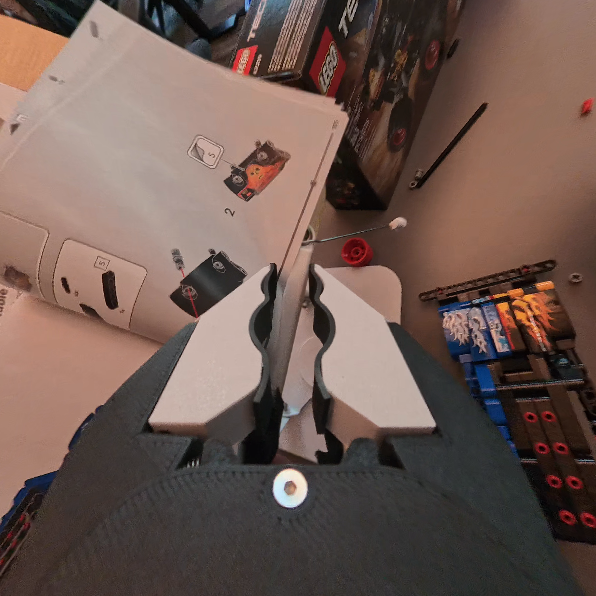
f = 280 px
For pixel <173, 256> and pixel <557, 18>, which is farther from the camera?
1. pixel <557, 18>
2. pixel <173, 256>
1. pixel <557, 18>
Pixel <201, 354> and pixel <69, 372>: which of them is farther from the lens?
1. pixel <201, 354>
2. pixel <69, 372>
2. pixel <69, 372>
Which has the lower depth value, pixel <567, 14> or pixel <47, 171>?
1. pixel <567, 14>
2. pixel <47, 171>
2. pixel <47, 171>
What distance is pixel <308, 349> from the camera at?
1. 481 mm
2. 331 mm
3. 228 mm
2. 331 mm
